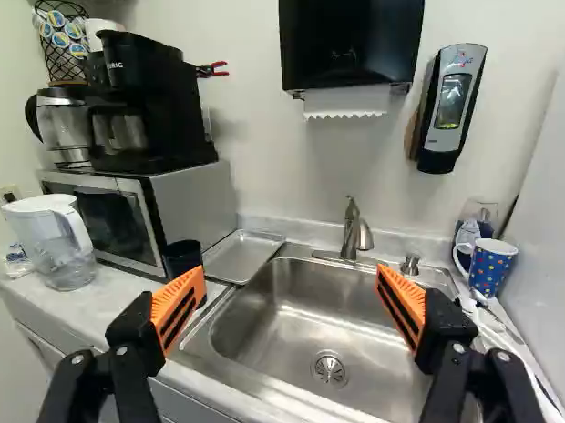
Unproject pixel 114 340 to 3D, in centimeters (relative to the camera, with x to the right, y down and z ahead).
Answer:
(-8.0, 6.2, 10.2)

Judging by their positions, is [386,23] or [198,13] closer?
[386,23]

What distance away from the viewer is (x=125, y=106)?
0.663 metres

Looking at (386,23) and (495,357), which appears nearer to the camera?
(495,357)

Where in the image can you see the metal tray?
(243, 259)

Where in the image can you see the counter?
(106, 304)

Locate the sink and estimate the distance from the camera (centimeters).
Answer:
(289, 336), 71.4 centimeters

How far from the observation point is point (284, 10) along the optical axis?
500 mm

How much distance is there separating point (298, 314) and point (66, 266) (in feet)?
2.398

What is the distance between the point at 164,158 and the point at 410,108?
2.410 ft

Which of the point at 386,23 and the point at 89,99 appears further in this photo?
the point at 89,99

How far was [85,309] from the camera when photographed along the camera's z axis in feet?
1.894

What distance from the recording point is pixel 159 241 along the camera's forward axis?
2.008 ft

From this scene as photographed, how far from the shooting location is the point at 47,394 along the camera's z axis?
0.084 metres

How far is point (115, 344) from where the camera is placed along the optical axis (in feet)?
0.333

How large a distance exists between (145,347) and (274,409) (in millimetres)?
361

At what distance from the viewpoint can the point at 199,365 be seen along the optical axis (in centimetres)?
42.8

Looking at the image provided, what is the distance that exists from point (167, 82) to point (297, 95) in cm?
35.9

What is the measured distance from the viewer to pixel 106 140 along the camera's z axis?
0.691 meters

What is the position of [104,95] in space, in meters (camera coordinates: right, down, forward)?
(-0.492, -0.321, 0.625)
